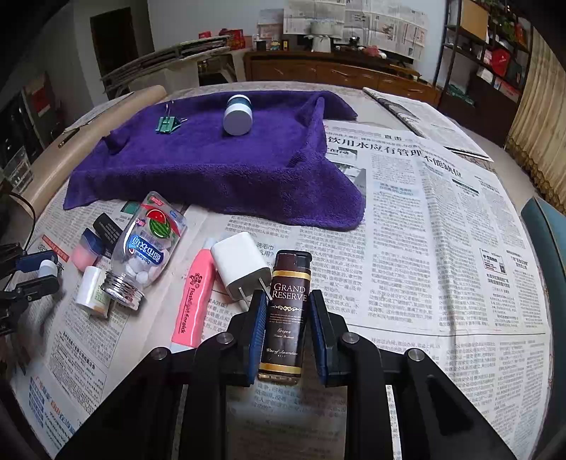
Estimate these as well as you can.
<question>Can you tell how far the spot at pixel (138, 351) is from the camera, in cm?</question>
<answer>10.4 centimeters.</answer>
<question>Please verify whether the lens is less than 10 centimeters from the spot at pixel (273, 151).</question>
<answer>No.</answer>
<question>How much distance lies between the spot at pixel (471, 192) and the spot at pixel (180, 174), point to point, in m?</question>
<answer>0.311 meters.</answer>
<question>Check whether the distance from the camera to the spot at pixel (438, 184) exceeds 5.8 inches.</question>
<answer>Yes.</answer>
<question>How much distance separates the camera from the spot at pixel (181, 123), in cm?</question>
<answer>28.3 centimeters.</answer>
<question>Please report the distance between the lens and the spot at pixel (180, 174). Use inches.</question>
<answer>6.0 inches.</answer>
